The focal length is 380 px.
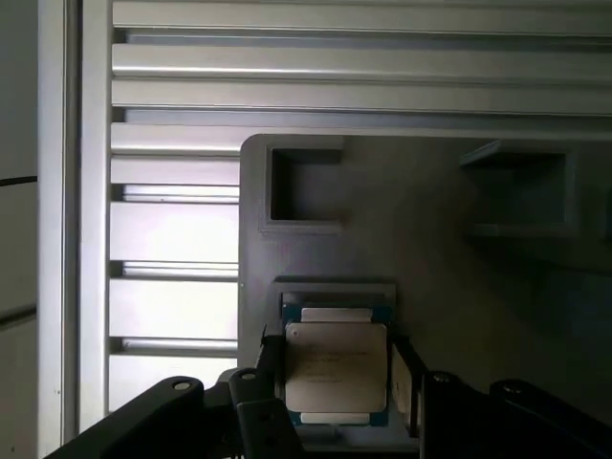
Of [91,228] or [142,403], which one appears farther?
[91,228]

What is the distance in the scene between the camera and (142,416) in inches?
3.42

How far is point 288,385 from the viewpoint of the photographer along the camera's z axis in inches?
6.14

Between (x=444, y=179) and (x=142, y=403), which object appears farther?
(x=444, y=179)

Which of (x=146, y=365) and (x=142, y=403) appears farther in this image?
(x=146, y=365)

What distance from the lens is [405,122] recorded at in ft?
0.63

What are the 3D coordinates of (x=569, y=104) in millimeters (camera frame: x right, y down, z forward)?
(133, -66, 190)

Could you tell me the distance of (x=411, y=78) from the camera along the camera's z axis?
19.1 cm

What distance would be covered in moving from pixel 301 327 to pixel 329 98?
113 mm

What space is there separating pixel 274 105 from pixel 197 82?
0.04 m

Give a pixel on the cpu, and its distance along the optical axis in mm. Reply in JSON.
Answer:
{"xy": [334, 369], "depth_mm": 155}

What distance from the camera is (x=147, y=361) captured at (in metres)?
0.20

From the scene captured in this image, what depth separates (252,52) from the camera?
0.19 metres

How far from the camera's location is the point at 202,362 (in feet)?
0.64

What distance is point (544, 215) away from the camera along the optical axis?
0.525 feet

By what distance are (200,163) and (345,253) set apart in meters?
0.09

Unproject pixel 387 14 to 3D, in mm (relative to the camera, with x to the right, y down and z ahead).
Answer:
(41, -111, 189)

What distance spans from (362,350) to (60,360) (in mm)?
157
